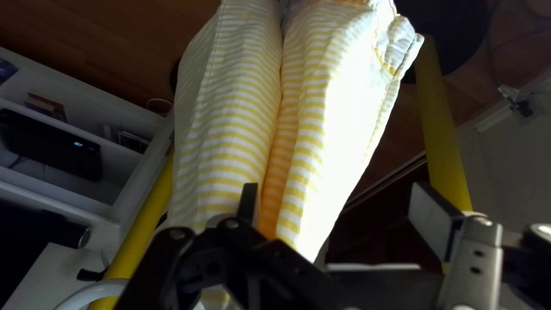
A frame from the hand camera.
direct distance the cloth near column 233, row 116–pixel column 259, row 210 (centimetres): 6.6
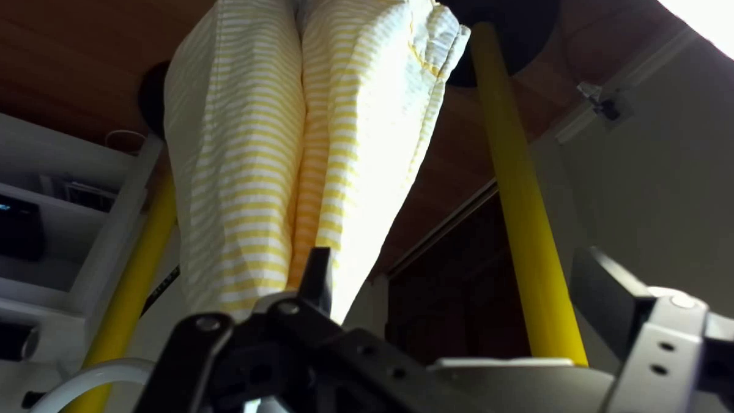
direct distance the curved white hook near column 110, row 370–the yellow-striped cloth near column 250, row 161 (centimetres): 19.2
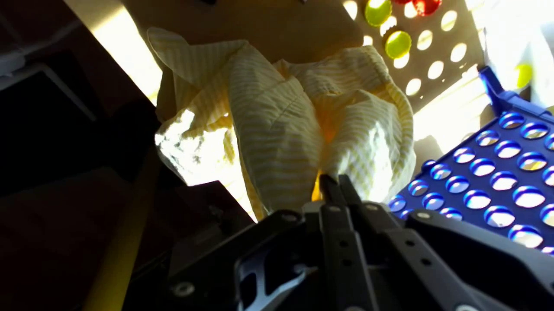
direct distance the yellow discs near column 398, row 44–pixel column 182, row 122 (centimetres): 27.5
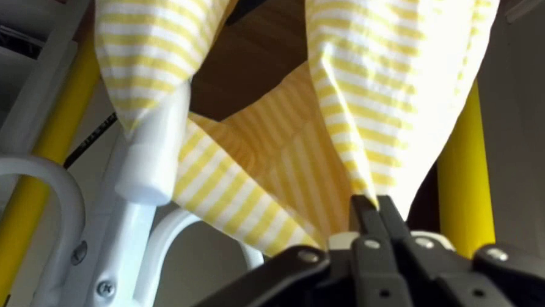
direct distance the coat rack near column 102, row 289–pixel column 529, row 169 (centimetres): 98.6
